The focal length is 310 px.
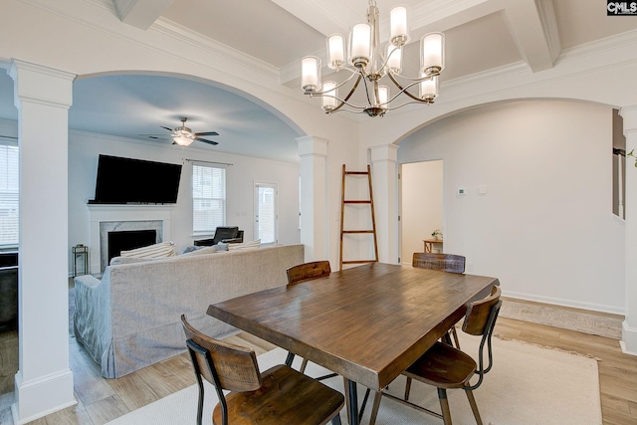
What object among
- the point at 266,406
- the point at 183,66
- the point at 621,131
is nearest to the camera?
the point at 266,406

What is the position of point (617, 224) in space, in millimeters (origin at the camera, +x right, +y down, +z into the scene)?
(3460, 138, 3598)

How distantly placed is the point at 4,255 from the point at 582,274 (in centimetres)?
719

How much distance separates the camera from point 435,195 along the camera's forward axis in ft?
20.8

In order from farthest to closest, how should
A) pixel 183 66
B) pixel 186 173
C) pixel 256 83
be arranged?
1. pixel 186 173
2. pixel 256 83
3. pixel 183 66

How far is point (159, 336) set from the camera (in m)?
2.57

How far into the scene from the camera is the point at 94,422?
1.83 meters

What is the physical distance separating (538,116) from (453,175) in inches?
50.1

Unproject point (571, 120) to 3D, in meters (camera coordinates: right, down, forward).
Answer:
(3.13, -1.13, 3.85)

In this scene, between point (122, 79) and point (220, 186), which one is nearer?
point (122, 79)

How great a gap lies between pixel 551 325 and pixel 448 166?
2.46m

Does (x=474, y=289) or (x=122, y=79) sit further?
(x=122, y=79)

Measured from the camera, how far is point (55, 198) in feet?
6.24

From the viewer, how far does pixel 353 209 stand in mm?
4316

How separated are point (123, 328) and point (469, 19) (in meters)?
3.37

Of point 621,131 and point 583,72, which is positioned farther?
point 621,131

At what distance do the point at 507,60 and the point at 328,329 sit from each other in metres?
3.16

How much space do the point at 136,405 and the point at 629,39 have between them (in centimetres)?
465

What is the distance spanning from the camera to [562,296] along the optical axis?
394cm

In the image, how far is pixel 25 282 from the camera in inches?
71.1

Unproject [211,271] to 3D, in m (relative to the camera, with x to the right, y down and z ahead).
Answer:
(-0.99, 0.55, 2.89)

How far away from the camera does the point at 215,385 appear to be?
3.50 ft

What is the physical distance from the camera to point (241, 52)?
2854 millimetres
